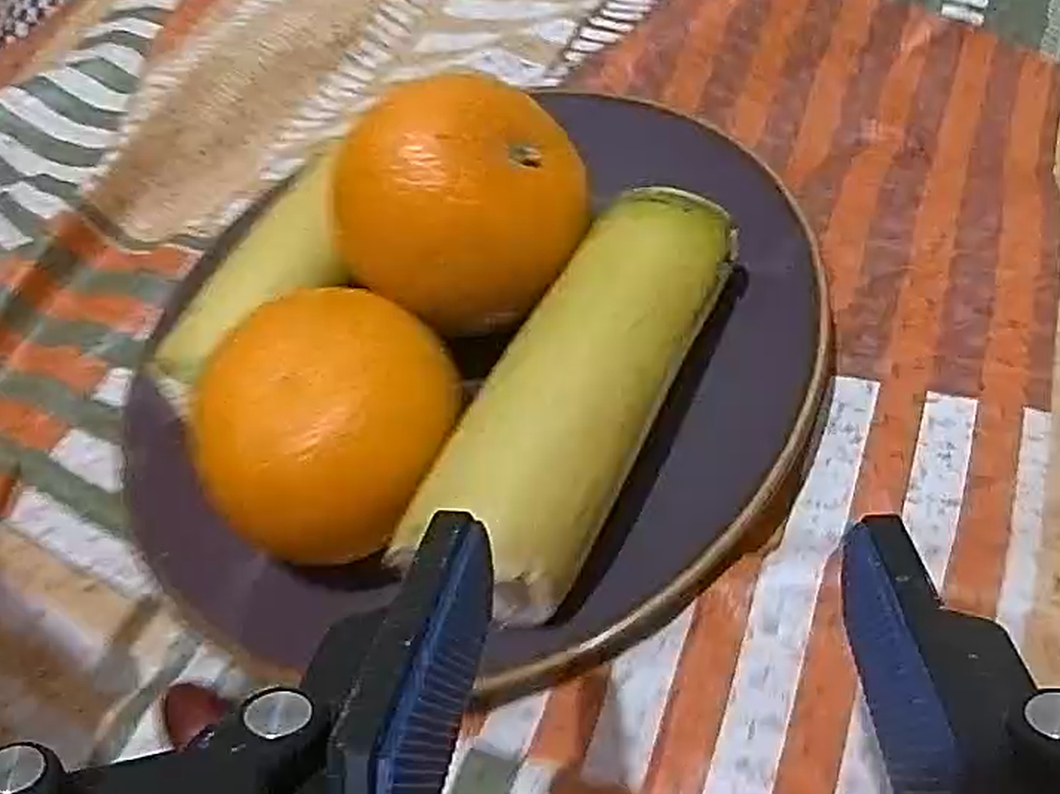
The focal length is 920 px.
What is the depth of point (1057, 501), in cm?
18.5
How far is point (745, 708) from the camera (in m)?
0.165
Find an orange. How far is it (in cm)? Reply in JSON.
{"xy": [460, 195], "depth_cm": 20.3}
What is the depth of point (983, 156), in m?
0.293
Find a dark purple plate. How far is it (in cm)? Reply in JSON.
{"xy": [724, 457], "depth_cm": 19.3}
